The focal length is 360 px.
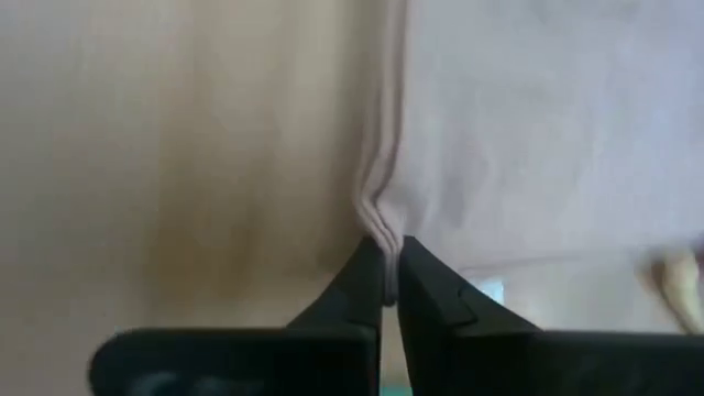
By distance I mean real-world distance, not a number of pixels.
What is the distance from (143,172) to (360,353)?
0.176ft

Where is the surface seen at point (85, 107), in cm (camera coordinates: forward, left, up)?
(6.3, 4.8, 1.6)

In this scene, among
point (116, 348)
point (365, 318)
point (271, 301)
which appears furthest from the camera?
point (271, 301)

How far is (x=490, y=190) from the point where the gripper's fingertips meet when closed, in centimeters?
4.9

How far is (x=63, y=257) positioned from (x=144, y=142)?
0.03 meters

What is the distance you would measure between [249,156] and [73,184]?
0.03m

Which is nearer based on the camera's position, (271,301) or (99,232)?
(99,232)

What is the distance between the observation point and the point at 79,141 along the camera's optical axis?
63 mm

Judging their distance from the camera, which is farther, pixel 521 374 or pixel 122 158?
pixel 122 158

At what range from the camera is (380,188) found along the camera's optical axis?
9.6cm

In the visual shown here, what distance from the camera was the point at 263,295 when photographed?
8.3cm

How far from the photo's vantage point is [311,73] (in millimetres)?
85

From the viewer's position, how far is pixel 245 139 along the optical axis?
75mm

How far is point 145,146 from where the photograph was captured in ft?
0.21

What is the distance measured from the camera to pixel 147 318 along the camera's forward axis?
72 millimetres

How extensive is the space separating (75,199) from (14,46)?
26 mm

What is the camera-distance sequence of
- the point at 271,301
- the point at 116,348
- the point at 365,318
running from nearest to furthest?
the point at 116,348, the point at 365,318, the point at 271,301

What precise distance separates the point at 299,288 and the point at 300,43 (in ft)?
0.19

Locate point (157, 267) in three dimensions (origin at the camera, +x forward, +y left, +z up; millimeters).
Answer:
(69, 38, -14)

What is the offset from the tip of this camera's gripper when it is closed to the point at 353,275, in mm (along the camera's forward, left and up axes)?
(-31, 10, 1)

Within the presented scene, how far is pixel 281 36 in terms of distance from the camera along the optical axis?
0.255 feet

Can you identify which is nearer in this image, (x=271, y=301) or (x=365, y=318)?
(x=365, y=318)

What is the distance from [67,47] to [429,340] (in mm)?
84

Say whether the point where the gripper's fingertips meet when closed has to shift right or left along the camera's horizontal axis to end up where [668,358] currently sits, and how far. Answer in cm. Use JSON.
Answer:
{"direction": "right", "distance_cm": 1.9}

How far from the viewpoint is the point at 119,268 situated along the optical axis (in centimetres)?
6.6

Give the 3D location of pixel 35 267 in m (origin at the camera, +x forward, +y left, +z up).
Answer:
(0.065, 0.059, -0.013)
